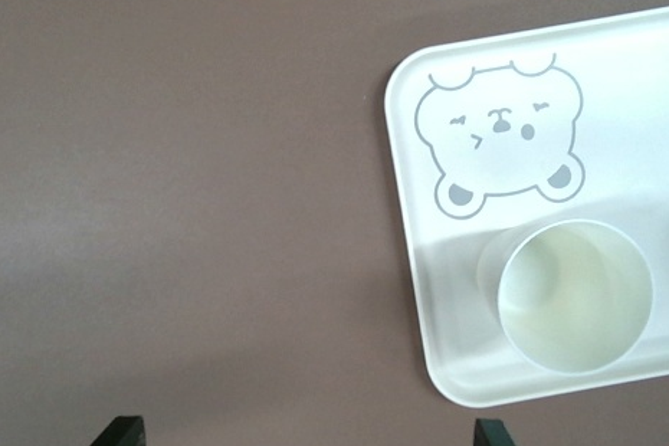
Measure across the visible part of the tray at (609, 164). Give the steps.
Real span ≈ 22.3 cm
Edge pixels: (585, 22), (647, 377)
Span in pixels = sqrt((647 - 585)^2 + (377 - 22)^2) = 360 px
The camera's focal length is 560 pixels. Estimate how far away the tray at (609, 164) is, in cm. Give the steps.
Distance = focal length * real span / span in pixels = 560 * 22.3 / 360 = 34.7 cm
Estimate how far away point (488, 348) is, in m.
0.351
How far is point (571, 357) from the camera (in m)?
0.310
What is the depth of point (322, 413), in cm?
35.8
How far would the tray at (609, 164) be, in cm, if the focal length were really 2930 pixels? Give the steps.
Distance = focal length * real span / span in pixels = 2930 * 22.3 / 360 = 181.5 cm
